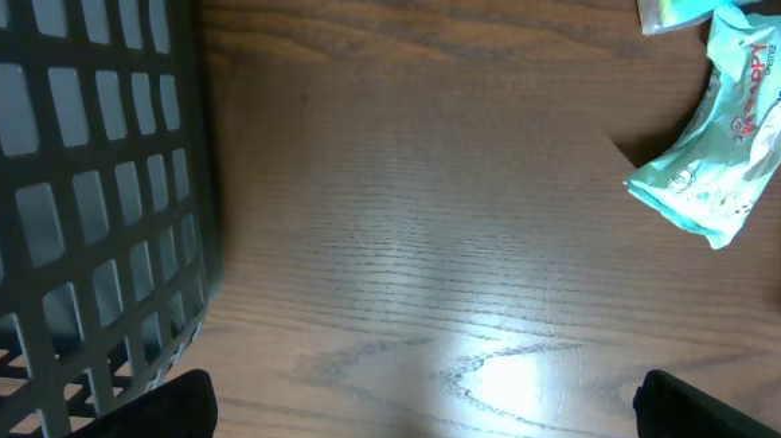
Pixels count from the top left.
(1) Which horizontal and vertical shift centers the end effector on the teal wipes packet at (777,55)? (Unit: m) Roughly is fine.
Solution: right 0.16 and up 0.06
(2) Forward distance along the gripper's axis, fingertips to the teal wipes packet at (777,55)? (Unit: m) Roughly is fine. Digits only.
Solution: 0.14
